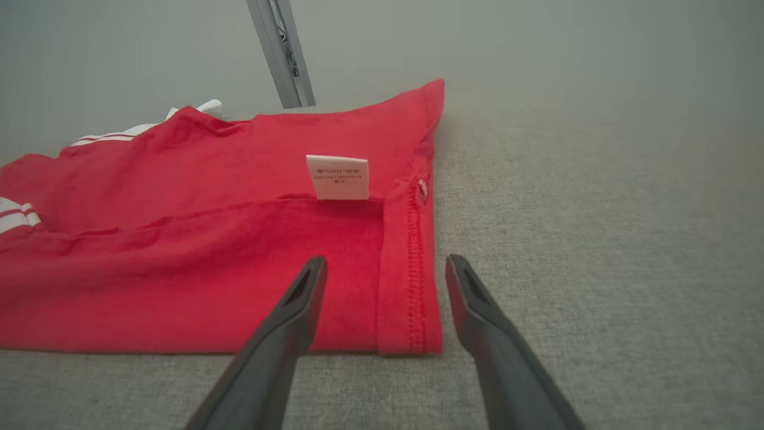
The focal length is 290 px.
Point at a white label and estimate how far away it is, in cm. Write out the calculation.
Pixel: (338, 177)
Edges: (311, 177), (368, 177)
Size in the image = 368 - 311 = 57 px
Actual size: about 2.5 cm
Distance from the camera = focal length * actual size / size in the image = 290 * 2.5 / 57 = 12.7 cm
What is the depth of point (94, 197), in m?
0.20
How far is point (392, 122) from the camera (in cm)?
22.2
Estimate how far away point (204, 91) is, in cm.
60.5
